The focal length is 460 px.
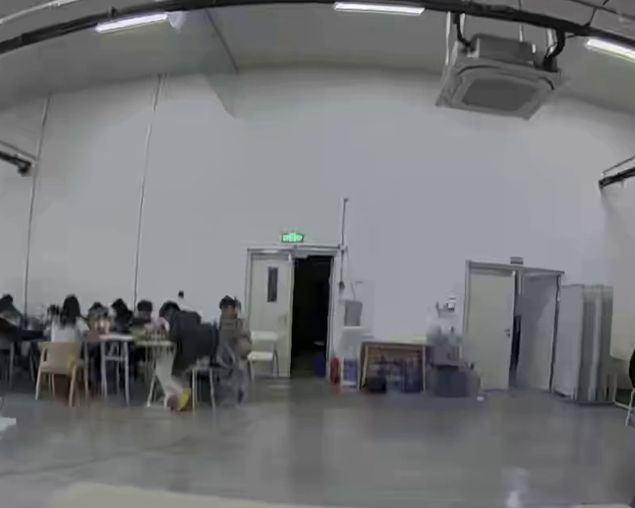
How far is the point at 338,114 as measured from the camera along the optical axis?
747.6 centimetres

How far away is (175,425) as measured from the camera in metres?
3.925

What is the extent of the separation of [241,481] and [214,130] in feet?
20.411

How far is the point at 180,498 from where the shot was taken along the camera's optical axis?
127.0 cm

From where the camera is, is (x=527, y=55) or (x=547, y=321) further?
(x=547, y=321)

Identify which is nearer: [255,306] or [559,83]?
[559,83]

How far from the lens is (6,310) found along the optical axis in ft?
16.137

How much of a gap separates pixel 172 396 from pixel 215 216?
3.503 meters

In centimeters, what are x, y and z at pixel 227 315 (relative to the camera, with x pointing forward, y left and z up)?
(559.2, 112.5, -73.6)

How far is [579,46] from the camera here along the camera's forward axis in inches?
223.71

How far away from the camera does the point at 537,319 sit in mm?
7070

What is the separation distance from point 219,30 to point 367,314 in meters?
5.006

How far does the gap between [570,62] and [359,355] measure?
5.687m

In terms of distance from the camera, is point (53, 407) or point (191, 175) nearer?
point (53, 407)

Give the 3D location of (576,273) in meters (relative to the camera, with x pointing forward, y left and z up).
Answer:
(6.769, -4.248, -0.143)

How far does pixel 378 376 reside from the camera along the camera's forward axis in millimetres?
6374

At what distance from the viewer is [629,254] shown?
21.940 feet

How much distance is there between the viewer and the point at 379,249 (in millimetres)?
7140

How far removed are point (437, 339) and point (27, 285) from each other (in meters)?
7.313

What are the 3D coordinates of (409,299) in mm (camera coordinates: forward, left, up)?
(6991, -1423, -692)

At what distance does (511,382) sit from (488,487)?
16.306 feet
